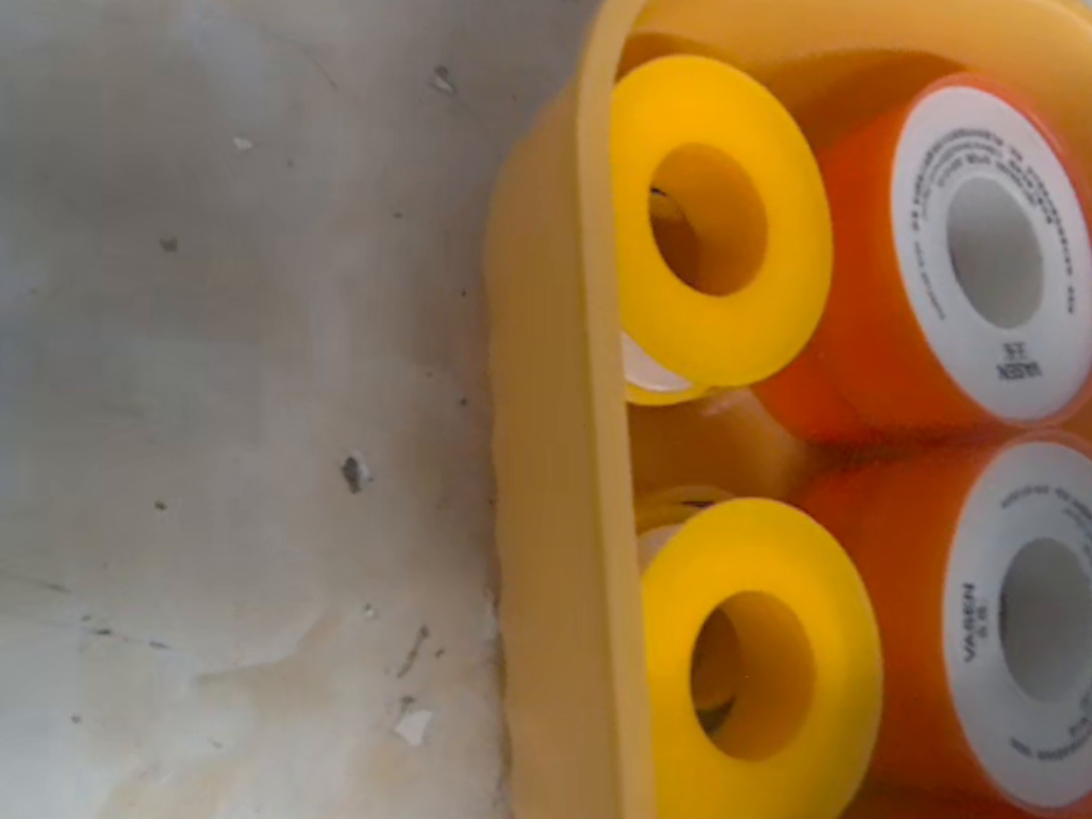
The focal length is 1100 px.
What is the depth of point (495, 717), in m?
0.216
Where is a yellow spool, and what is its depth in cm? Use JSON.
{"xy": [721, 189], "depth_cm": 21.3}
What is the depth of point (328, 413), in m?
0.210
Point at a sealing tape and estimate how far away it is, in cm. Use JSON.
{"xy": [962, 313], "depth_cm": 22.4}
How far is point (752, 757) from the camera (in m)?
0.191
